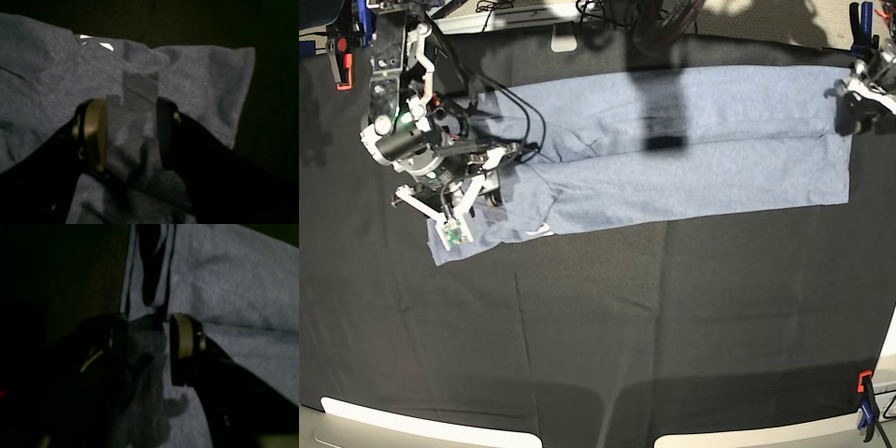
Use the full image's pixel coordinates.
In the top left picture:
The vector from the cloth at (7, 77) to the surface at (70, 30) has a length of 7 cm.
The surface at (101, 27) is more remote from the camera than the cloth at (7, 77) by 3 cm.
From where the picture was taken, the surface at (78, 77) is about 15 cm away.
From the viewpoint of this photo, the surface at (142, 114) is 16 cm away.
Relative to the camera, the surface at (70, 30) sits at a depth of 15 cm.
Measured in 3D, the distance from the surface at (101, 27) to the surface at (14, 60) is 9 cm.
In camera coordinates, the surface at (14, 60) has a depth of 14 cm.
